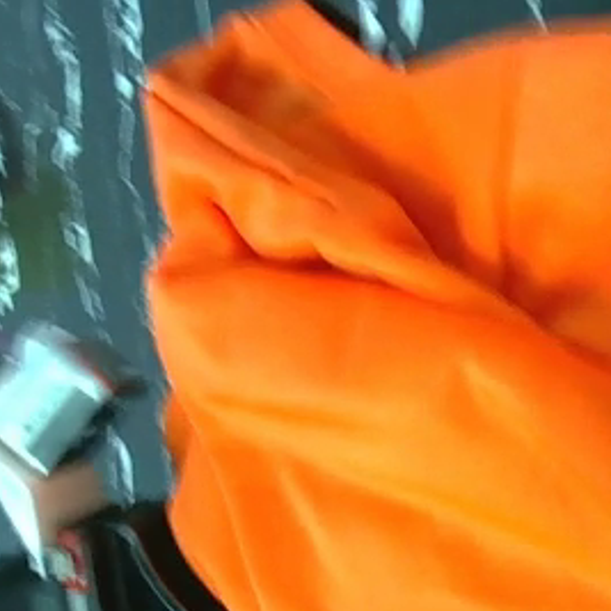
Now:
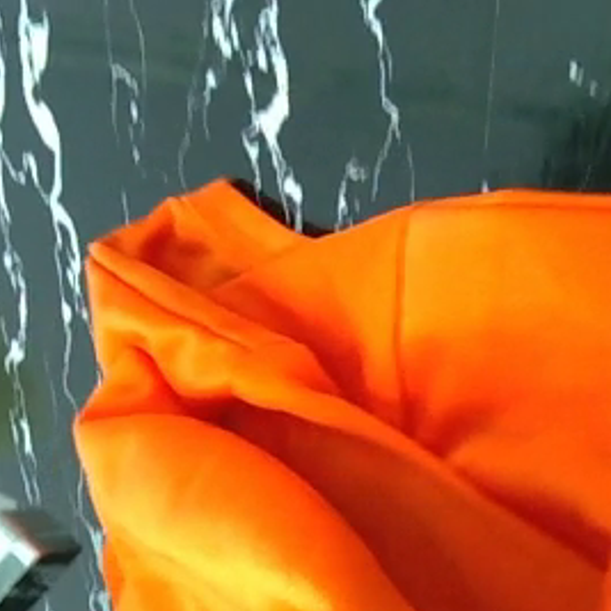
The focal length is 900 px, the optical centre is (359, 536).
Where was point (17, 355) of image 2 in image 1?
[71, 150]
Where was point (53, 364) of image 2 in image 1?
[111, 147]
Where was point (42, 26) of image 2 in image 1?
out of view
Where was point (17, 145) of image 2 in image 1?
out of view
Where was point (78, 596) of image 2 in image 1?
[148, 417]
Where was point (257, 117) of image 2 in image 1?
out of view
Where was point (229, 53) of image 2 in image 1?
out of view
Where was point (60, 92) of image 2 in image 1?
out of view
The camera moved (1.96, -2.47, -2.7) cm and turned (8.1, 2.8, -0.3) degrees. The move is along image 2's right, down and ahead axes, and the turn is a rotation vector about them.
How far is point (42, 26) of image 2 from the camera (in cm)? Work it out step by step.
In image 1: out of view, so can't triangulate
Depth by eye ~ 32.6 cm
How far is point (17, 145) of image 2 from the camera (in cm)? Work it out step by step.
In image 1: out of view, so can't triangulate
Depth by eye ~ 36.0 cm
